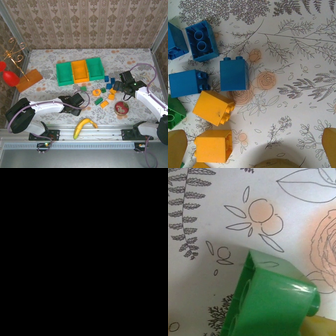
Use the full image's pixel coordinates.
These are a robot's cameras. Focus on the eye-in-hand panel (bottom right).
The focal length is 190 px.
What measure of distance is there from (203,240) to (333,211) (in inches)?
2.22

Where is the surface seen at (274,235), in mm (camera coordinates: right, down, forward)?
(9, -7, 86)

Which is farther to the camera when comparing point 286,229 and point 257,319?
point 286,229

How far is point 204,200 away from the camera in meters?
0.081

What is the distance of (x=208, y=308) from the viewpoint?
90mm

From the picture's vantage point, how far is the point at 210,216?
0.082m

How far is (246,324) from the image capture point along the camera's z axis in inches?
2.38

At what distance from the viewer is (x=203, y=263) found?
3.38 inches

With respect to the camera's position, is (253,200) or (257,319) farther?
(253,200)

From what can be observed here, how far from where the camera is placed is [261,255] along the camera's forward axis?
7.9 cm

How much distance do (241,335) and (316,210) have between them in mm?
58

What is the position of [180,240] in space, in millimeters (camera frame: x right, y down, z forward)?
(-32, -5, 83)

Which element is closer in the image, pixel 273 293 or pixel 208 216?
pixel 273 293

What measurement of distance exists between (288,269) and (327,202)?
0.117 ft

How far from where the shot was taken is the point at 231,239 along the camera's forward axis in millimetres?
85

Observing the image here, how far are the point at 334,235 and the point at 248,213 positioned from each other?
3.8 cm

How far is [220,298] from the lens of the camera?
9.0 centimetres

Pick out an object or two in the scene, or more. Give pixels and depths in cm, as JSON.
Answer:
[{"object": "glossy green lego", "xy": [265, 319], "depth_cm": 6.1}]
